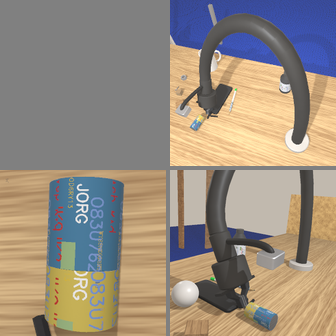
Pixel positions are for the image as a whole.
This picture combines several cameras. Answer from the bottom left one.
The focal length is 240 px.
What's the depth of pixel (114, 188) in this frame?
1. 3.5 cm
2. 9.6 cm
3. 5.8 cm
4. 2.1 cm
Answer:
2.
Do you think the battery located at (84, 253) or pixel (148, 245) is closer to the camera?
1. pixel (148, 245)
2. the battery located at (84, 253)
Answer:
2.
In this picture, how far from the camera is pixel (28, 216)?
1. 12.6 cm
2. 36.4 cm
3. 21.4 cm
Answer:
1.
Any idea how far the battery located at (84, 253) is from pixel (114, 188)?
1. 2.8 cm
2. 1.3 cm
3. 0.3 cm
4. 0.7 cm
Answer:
1.
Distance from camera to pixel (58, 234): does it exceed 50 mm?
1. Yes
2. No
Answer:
1.
